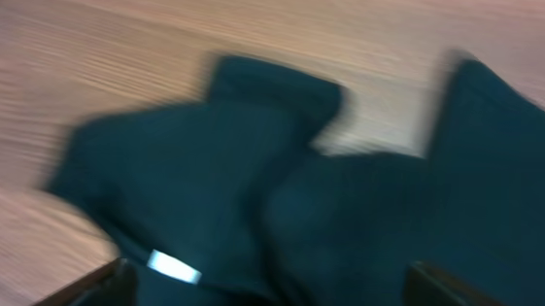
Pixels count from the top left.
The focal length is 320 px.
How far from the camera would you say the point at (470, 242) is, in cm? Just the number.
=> 23
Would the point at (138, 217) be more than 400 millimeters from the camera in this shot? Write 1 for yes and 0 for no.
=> 0
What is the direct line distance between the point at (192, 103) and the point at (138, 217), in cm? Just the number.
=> 11
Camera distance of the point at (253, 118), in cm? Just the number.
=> 28
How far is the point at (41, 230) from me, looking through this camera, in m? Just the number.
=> 0.28
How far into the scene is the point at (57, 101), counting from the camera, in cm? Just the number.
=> 32
